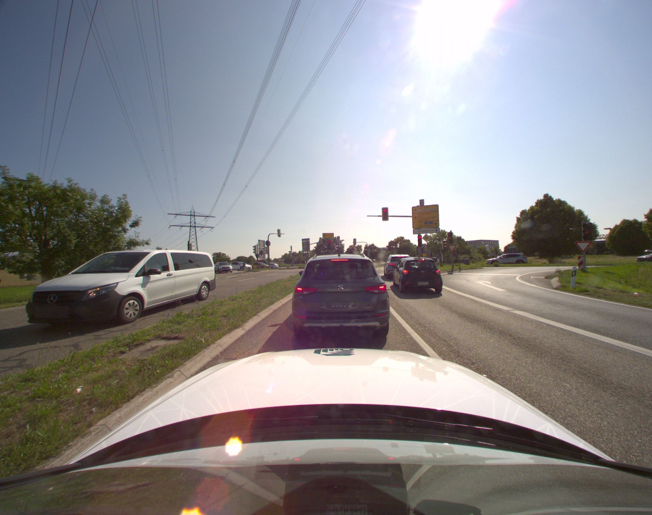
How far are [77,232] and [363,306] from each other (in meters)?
14.7

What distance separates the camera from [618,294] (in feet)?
29.1

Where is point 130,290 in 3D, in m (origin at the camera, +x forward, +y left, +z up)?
(6.02, 4.94, -0.84)

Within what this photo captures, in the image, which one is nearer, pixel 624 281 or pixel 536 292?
pixel 536 292

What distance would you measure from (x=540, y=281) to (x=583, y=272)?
17.8 ft

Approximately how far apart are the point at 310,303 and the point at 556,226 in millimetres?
44946

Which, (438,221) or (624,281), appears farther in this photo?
(438,221)

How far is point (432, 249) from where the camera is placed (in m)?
66.7

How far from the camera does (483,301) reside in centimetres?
793

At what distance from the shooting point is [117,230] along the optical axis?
1375 centimetres

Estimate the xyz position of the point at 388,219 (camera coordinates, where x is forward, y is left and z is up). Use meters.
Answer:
(24.92, -5.94, 3.73)

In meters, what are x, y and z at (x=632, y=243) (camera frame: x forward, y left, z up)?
(67.28, -83.31, 3.38)

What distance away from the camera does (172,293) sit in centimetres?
743

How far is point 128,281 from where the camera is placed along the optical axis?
6023 millimetres

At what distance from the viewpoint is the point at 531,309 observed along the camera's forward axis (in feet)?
22.1

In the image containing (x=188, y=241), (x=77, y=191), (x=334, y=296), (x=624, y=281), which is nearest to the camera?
(x=334, y=296)

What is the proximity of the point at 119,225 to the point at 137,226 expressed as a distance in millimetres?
777

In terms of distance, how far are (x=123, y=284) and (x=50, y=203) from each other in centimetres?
1131

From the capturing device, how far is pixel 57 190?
35.8ft

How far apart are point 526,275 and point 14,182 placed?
26077 millimetres

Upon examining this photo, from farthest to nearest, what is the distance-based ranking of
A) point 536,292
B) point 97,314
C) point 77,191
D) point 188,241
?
point 188,241
point 77,191
point 536,292
point 97,314

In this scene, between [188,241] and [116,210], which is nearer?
[116,210]

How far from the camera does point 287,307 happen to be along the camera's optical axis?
7.44 metres
